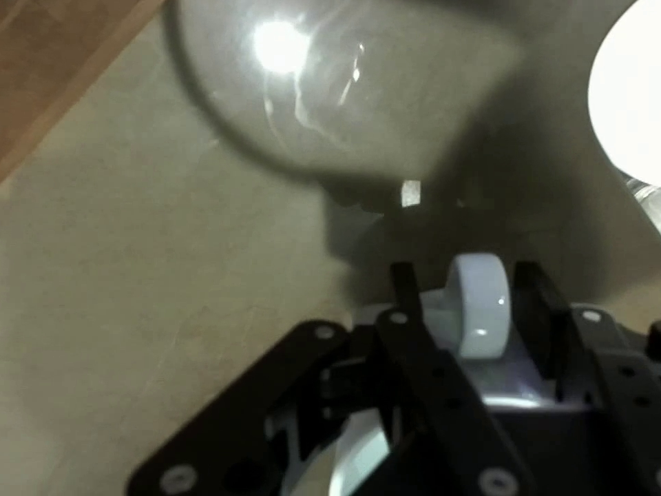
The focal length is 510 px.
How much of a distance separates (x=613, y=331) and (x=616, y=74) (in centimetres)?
20.5

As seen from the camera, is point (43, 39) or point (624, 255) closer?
point (624, 255)

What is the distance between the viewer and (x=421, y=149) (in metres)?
0.175

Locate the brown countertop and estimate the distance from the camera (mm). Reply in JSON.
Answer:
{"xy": [140, 227], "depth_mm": 197}

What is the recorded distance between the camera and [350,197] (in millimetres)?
185

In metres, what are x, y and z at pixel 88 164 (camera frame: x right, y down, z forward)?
(-0.085, -0.029, 0.187)

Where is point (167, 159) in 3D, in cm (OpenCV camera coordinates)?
(-5.7, -3.1, 18.4)

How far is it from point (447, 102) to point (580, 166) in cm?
5.4

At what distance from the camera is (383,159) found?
17.8 cm

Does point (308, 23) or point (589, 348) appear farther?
point (308, 23)

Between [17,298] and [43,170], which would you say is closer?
[43,170]

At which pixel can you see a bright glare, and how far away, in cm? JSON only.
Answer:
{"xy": [281, 47], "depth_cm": 16.5}

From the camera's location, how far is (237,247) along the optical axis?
198 mm

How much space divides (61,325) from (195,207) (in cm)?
8.1

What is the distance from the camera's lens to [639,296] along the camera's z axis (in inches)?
7.65

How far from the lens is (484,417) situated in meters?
0.082

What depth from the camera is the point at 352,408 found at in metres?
0.122

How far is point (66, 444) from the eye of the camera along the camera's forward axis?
24.9 centimetres

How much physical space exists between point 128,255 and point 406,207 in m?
0.108
